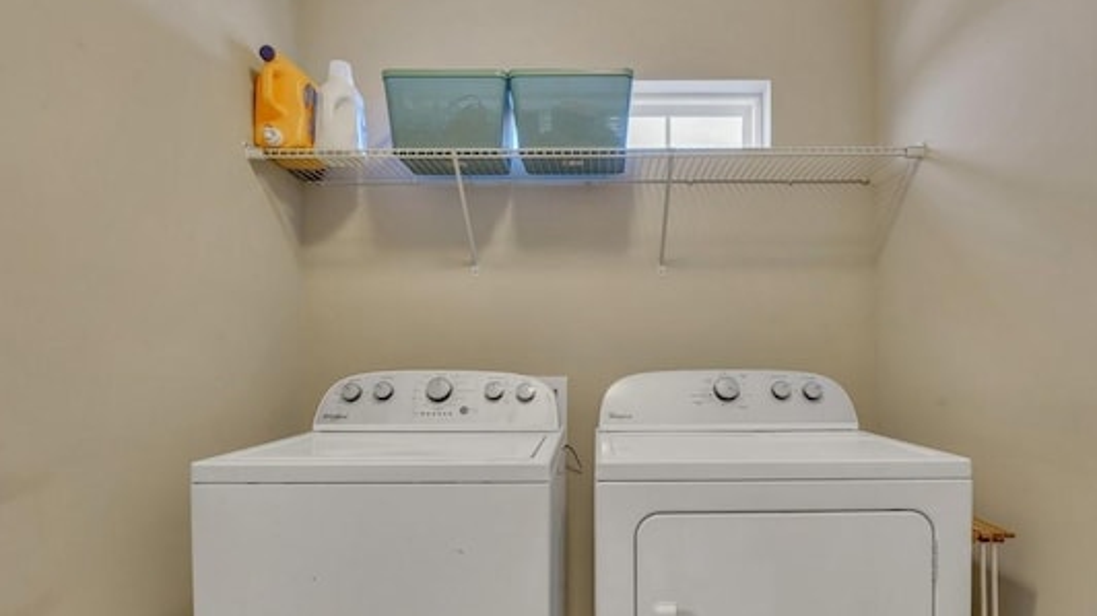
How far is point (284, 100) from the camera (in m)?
1.657
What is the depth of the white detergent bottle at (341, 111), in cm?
174.6
